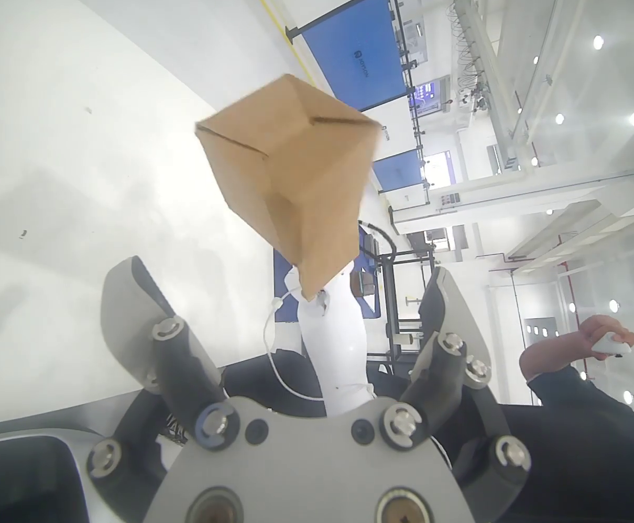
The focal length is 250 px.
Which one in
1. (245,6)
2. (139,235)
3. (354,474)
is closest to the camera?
(354,474)

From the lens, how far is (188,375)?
7.0 cm

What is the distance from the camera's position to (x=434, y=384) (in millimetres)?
70

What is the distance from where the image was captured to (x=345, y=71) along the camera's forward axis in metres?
3.063

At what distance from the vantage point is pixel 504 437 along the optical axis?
0.221 ft

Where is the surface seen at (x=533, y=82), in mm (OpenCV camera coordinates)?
(4028, -3326, 4265)

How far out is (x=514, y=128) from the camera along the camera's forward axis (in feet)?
16.930

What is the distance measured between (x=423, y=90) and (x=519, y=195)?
3.088m

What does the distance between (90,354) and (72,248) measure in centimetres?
14.4

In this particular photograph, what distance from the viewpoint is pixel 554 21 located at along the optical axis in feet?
10.729

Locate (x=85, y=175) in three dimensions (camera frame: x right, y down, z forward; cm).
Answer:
(-33.1, -12.3, 33.5)

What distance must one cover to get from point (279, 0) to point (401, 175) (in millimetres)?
3607

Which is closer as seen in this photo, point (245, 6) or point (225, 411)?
point (225, 411)

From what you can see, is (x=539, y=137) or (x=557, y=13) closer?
(x=557, y=13)

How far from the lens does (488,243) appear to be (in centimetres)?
679.3

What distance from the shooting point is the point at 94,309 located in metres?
0.328

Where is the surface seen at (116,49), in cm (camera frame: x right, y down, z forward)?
(-34.2, -36.1, 38.2)

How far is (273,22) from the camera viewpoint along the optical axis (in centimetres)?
244.7

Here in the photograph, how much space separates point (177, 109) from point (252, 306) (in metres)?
0.464

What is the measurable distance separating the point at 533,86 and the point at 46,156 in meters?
6.752

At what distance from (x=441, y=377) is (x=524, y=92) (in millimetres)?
7146

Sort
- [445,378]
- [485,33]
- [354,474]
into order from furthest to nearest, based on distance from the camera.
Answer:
[485,33] > [445,378] > [354,474]

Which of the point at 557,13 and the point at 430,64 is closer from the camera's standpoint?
the point at 557,13
